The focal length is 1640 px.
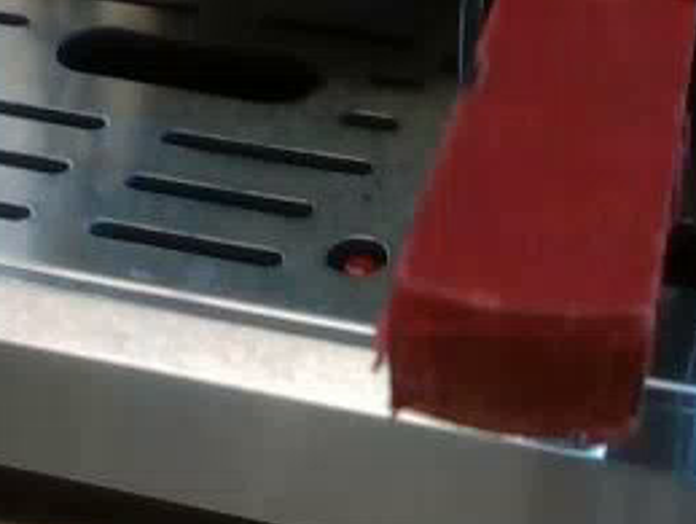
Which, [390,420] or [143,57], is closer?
[390,420]

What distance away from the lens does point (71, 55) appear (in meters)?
0.357

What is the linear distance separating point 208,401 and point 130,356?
0.015 metres

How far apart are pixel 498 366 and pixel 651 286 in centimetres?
1.4

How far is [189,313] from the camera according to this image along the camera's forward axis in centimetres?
27.9

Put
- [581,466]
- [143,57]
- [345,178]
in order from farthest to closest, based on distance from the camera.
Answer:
[143,57]
[345,178]
[581,466]

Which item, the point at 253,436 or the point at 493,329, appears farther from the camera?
the point at 253,436

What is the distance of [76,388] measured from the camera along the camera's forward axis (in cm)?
28.1

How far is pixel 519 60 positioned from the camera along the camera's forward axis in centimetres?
15.3

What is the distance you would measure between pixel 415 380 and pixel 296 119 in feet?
0.643

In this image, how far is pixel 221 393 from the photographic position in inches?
10.70

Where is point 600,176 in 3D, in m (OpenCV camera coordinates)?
(0.021, -0.007, 0.139)

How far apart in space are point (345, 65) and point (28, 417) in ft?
0.339

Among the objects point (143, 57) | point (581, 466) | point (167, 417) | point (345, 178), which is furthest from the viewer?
point (143, 57)

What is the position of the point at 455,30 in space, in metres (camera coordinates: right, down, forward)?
(0.023, -0.049, 0.352)

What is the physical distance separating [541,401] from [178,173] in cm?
18.8

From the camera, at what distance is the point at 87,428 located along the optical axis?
0.284 meters

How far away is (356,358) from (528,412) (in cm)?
13.7

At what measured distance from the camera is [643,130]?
5.66 inches

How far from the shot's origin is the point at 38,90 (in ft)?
1.107

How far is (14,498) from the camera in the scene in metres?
0.323

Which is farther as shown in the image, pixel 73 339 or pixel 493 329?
pixel 73 339

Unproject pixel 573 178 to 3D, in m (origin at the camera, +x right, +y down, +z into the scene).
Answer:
(0.019, -0.007, 0.139)
